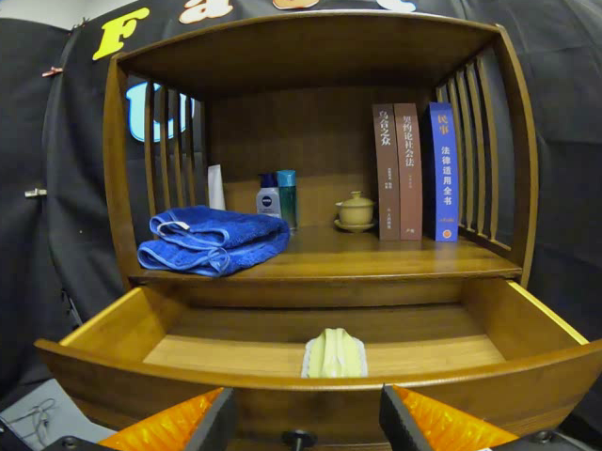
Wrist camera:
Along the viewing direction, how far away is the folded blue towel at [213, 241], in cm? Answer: About 40.1 centimeters
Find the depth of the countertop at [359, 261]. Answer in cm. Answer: About 40.1 centimeters
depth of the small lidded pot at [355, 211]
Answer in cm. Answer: About 58.1 centimeters
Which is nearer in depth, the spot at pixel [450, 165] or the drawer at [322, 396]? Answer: The drawer at [322, 396]
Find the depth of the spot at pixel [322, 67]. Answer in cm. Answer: About 50.6 centimeters
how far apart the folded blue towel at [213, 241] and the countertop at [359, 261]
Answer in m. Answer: About 0.197 meters
